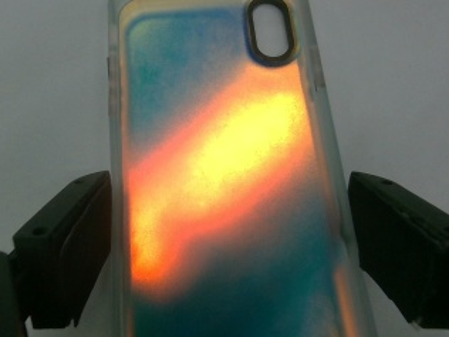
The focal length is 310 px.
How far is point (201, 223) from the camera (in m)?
0.08
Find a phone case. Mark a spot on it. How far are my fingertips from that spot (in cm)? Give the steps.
Where the fingertips would meet: at (225, 191), depth ≈ 11.4 cm
Phone case: at (233, 256), depth ≈ 8.0 cm
Ahead = object depth − fingertip depth = 8.0 − 11.4 = -3.4 cm
Right of the fingertips ≈ -0.1 cm
Down from the fingertips ≈ 1.5 cm
Straight-line distance = √(ahead² + right² + down²) = √((-3.4)² + (-0.1)² + 1.5²) = 3.7 cm
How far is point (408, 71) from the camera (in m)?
0.12
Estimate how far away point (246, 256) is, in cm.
8.0
